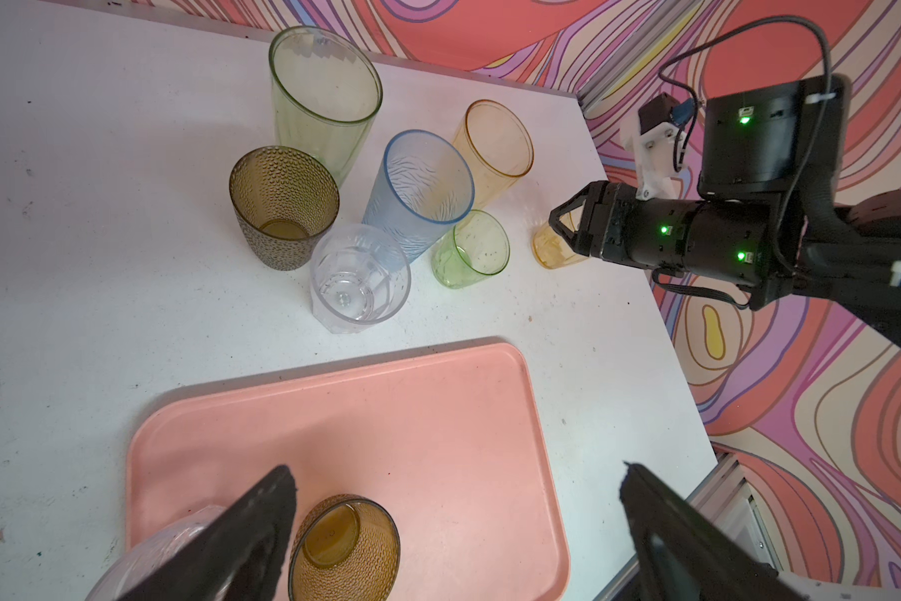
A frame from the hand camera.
> To set a cup down right next to the dimpled olive-brown tumbler at (283, 191), which side of the image should it go on, right or left?
left
> Relative to the dimpled olive-brown tumbler at (283, 191), is the camera's pointing error a rightward one?
yes
